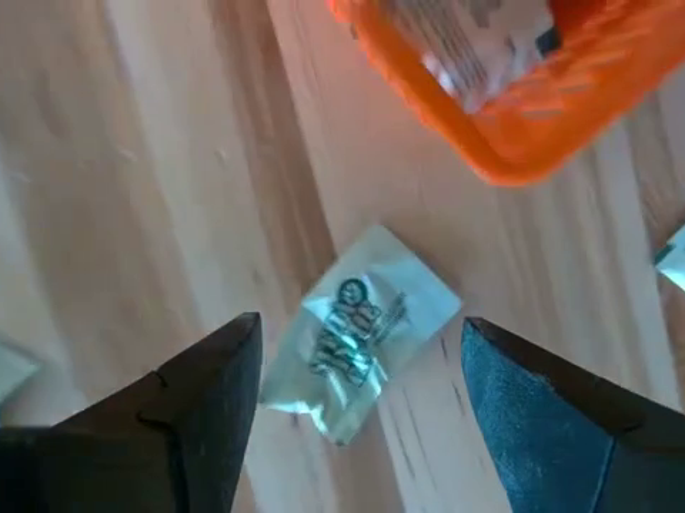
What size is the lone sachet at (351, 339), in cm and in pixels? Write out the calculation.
True size ~ 6.0 cm
Endpoints: (291, 413), (418, 259)
Size in the image = sqrt((418 - 291)**2 + (413 - 259)**2) = 200 px
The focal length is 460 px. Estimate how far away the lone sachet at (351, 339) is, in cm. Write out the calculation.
Distance = focal length * true size / size in the image = 460 * 6.0 / 200 = 13.8 cm
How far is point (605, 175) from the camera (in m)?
0.129
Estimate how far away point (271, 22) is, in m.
0.128
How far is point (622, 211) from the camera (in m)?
0.130
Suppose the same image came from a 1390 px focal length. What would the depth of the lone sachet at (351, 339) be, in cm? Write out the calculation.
Distance = focal length * true size / size in the image = 1390 * 6.0 / 200 = 41.7 cm
